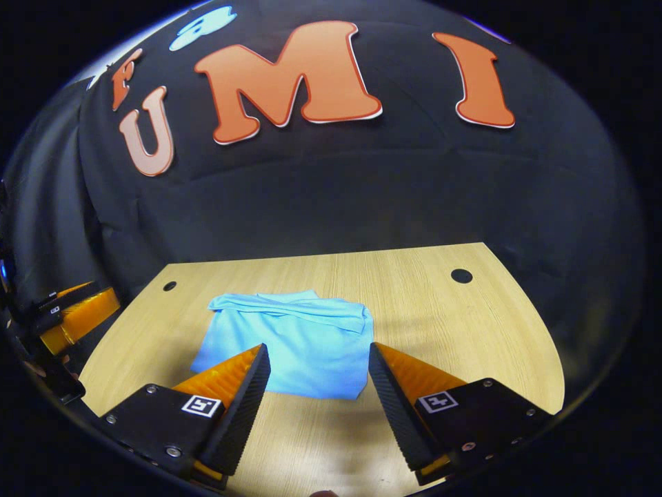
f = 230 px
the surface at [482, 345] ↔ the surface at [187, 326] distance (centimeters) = 57.2
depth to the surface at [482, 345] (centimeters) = 26.2
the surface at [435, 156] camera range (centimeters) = 36.4
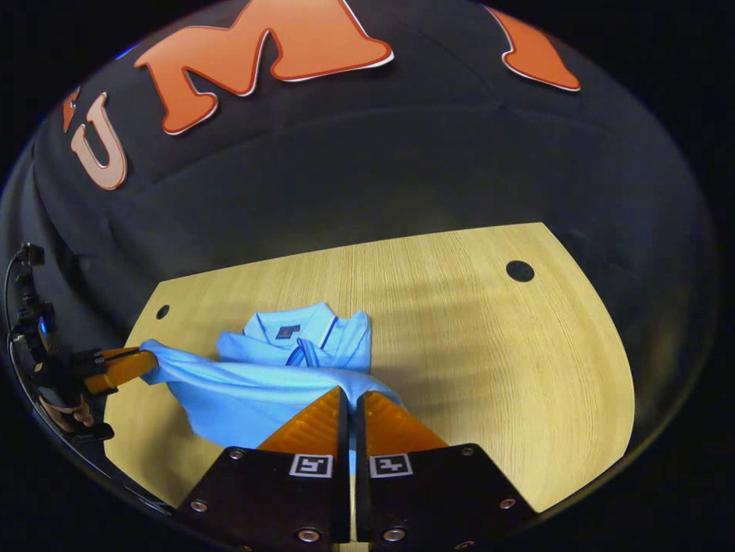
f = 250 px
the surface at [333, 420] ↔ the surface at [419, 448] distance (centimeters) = 4.3
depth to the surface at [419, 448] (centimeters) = 7.4
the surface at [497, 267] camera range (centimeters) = 38.9
